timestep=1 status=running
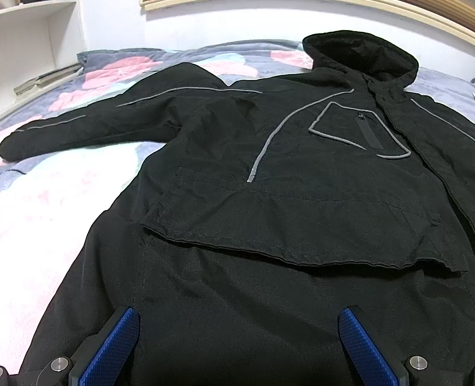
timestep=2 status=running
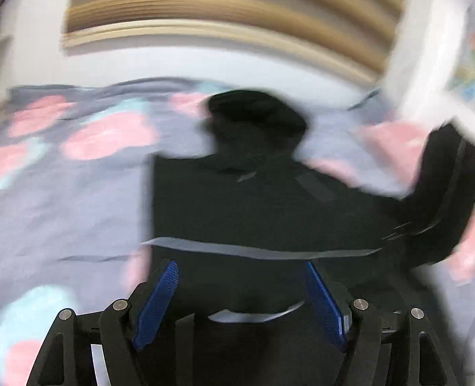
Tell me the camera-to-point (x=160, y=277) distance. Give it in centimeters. 8.9 cm
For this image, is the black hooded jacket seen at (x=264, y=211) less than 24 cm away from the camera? No
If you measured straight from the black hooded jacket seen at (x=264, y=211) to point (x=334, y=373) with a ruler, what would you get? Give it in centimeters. 24.8 cm
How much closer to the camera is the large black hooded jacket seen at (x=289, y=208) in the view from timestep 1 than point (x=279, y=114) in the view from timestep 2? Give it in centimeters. 38.6 cm
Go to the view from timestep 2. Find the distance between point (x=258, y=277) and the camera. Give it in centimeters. 23.5 cm
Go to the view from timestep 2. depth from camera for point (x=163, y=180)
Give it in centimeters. 28.8 cm
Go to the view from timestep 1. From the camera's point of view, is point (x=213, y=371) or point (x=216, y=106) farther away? Point (x=216, y=106)
